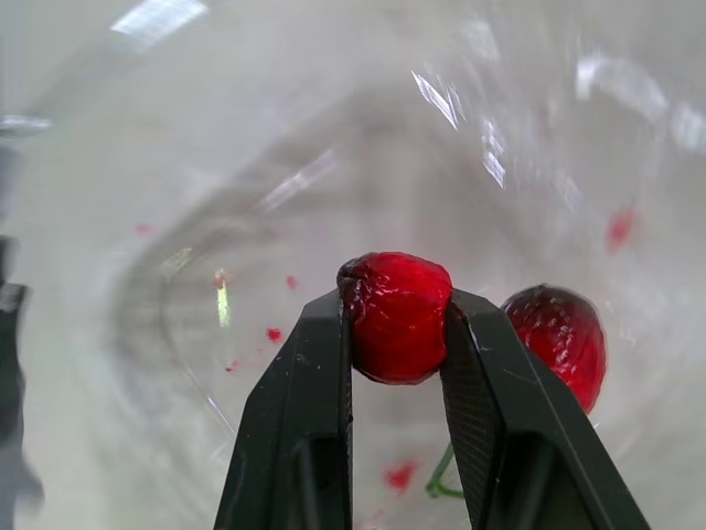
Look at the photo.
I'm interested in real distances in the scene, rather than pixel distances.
Query: How much is the distance from the spot at (174, 378) to the spot at (576, 268)?
Result: 13.3 centimeters
Query: I want to know how far the spot at (177, 406) is from the spot at (474, 211).
Result: 11.5 centimeters
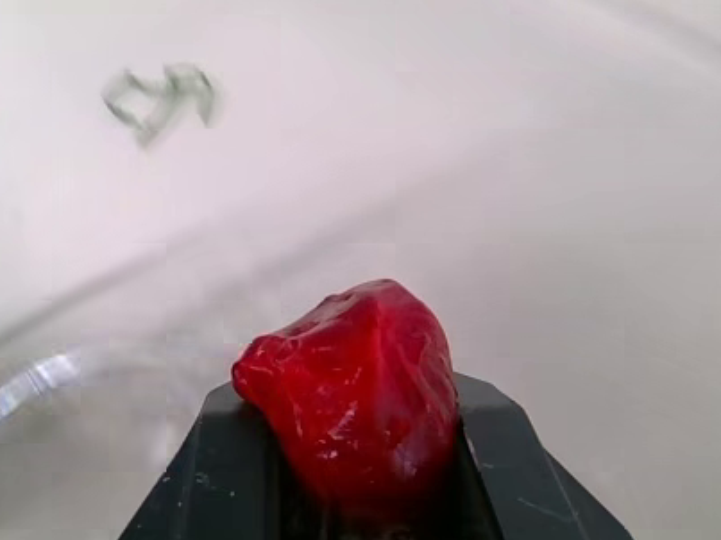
Query: How much is the distance from the spot at (371, 387) to the spot at (330, 508)?
Result: 1.3 centimeters
Query: I want to know how far the spot at (419, 413) is from the spot at (269, 419).
Result: 1.6 centimeters
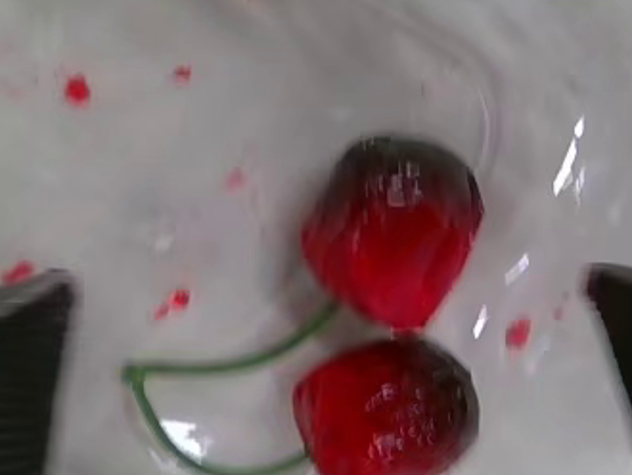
Query: How much is the distance from the spot at (110, 269) to the spot at (320, 75)?
Result: 5.0 centimeters
Query: I want to know how far the spot at (136, 364) is from the spot at (282, 324).
Result: 2.8 centimeters
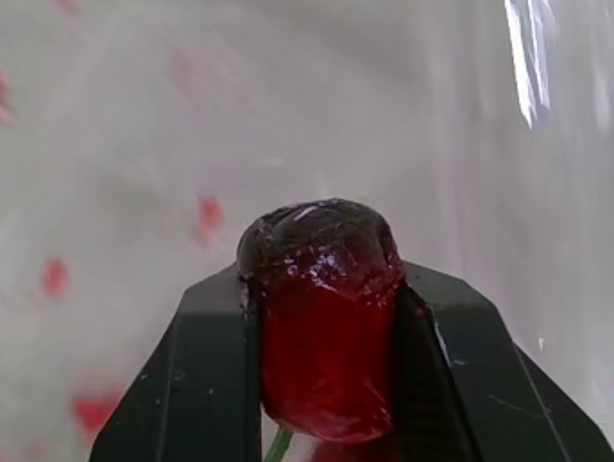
Query: How much is the distance from the spot at (477, 359) to the spot at (605, 228)?
Result: 7.6 centimeters
Query: I want to know how far the spot at (262, 97) is from the spot at (462, 341).
Result: 6.3 centimeters
